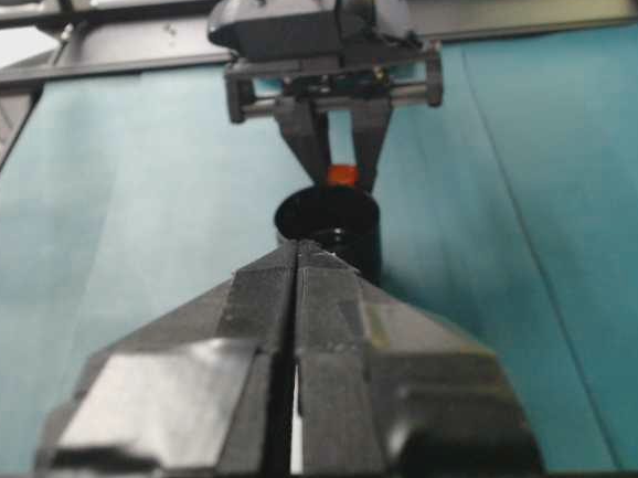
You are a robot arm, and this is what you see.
The estimated depth of the holder at (x=328, y=227) from the camera is 19.5 in.
Out of the surface at (x=159, y=56) and the surface at (x=19, y=465), closest to the camera is the surface at (x=19, y=465).
The surface at (x=484, y=172) is at a depth of 23.8 in.
